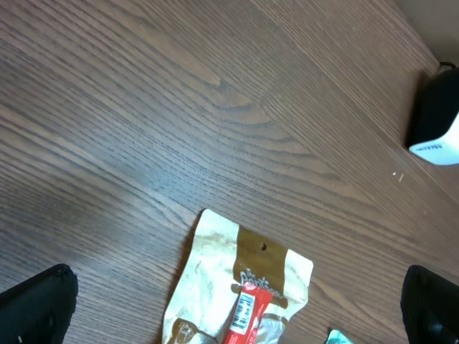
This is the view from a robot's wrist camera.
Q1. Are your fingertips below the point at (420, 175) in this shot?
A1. yes

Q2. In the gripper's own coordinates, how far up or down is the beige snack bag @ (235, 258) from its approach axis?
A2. down 4.9 inches

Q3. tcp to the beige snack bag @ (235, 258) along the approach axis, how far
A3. 5.9 inches

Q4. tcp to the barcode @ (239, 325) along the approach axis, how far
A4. 4.4 inches

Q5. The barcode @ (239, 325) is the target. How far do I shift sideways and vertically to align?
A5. right 0.2 inches, then down 6.5 inches

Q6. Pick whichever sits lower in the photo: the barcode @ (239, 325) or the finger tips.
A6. the barcode @ (239, 325)

